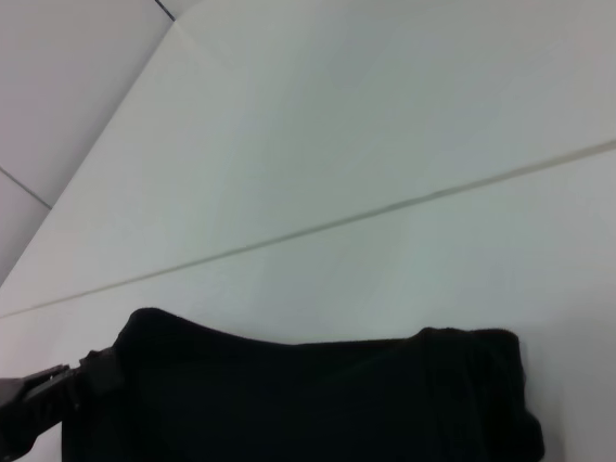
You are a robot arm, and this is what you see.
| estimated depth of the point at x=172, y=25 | 105.0 cm |
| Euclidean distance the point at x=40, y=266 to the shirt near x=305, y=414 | 51.3 cm |
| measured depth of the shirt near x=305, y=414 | 31.5 cm |
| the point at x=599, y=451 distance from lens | 23.3 cm |
